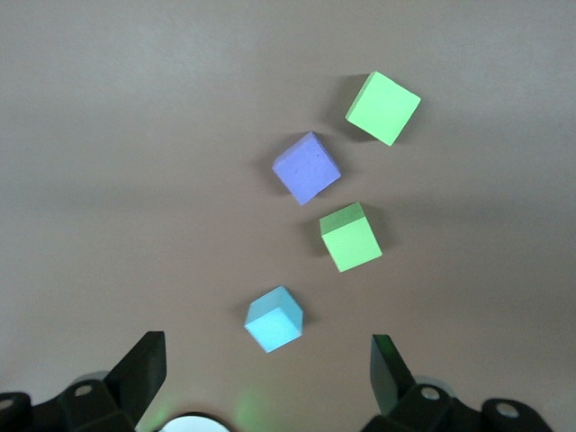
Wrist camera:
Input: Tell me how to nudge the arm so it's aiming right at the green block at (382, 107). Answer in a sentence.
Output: The lateral and vertical move bringing the gripper in line with the green block at (382, 107) is 11.4 cm right and 16.8 cm up.
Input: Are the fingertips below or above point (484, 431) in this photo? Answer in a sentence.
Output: In the photo, the fingertips are above point (484, 431).
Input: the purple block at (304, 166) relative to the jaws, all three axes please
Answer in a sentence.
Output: The end effector reaches the purple block at (304, 166) with its fingertips after moving 2.6 cm right, 10.3 cm up and 26.6 cm forward.
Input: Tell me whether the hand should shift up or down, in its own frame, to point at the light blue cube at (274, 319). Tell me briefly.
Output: It's down.
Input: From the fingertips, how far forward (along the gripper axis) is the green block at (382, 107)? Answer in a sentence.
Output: Projected onto the approach axis, the distance from the fingertips to the green block at (382, 107) comes to 24.3 cm.
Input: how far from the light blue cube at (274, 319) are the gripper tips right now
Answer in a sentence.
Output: From the fingertips, the distance to the light blue cube at (274, 319) comes to 34.5 cm.
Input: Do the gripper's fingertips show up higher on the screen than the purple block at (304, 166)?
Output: No.
